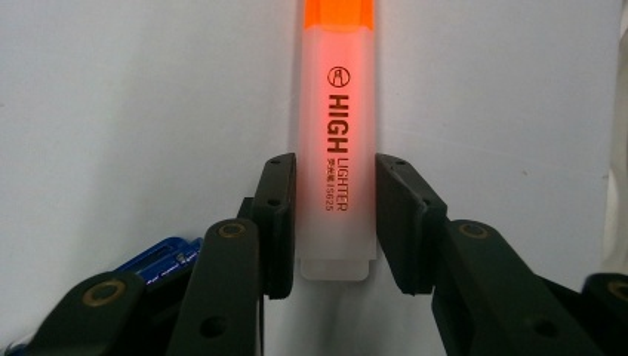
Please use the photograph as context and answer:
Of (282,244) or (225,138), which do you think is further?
(225,138)

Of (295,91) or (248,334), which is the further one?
(295,91)

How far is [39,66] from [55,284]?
0.250ft

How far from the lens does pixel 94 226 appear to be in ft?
0.351

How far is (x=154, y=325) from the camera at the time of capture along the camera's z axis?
62 mm

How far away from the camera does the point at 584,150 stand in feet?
0.385

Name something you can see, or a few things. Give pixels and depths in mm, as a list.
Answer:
- highlighter (336, 134): 92 mm

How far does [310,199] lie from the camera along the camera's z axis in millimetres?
92

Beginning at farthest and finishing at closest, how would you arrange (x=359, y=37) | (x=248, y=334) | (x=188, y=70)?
1. (x=188, y=70)
2. (x=359, y=37)
3. (x=248, y=334)

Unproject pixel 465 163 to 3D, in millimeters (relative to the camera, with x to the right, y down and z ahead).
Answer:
(55, -5, 115)

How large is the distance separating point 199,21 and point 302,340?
0.388ft

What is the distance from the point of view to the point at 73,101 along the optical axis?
4.43 inches

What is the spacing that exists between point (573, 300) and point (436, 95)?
0.255ft

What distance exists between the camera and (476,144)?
0.381 ft

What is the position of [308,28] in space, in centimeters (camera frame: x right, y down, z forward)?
(-0.1, -4.5, 9.7)

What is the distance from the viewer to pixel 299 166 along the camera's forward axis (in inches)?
3.72

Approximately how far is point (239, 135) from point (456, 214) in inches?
3.21

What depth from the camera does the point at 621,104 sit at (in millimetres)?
121
